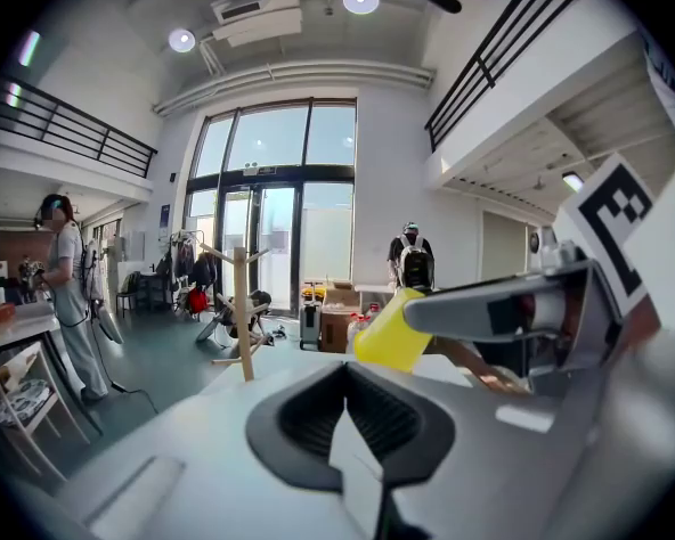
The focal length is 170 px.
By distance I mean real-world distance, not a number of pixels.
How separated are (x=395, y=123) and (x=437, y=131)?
74.4cm

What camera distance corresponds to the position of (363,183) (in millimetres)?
2534

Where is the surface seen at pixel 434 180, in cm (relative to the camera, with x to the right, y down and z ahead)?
(142.2, -133.1, 217.6)

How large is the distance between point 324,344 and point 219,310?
2338 mm

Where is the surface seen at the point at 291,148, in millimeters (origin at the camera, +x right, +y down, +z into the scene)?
(-850, -2227, 2749)

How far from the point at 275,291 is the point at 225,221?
5.344 ft

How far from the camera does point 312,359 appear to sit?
0.509m

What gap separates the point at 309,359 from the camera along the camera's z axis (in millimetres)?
508

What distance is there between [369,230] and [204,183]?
131.31 inches

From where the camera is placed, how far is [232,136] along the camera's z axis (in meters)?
2.718

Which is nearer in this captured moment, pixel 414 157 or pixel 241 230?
pixel 414 157

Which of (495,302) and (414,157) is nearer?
(495,302)

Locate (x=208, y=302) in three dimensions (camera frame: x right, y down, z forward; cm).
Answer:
(-248.7, 60.7, 284.1)

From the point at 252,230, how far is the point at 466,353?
4031 mm

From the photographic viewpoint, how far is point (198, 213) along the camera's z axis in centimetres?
284.2

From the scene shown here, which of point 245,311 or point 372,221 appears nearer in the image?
point 245,311

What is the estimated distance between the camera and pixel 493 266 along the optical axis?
2558mm

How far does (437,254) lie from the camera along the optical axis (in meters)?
2.532

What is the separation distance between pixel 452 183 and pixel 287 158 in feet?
9.361

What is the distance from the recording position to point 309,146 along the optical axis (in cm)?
274.2

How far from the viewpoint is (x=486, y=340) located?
9.0 centimetres

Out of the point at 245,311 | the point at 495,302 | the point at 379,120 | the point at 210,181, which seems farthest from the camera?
the point at 210,181

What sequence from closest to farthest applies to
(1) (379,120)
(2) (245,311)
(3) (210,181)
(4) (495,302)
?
(4) (495,302), (2) (245,311), (1) (379,120), (3) (210,181)
